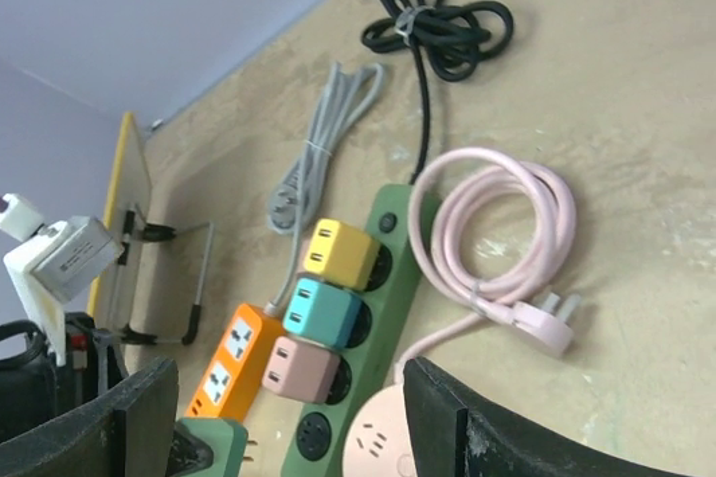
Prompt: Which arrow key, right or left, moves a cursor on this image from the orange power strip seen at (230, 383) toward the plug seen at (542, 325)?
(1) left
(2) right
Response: 2

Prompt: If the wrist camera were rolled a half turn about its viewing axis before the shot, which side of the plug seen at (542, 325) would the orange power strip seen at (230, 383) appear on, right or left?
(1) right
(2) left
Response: 1

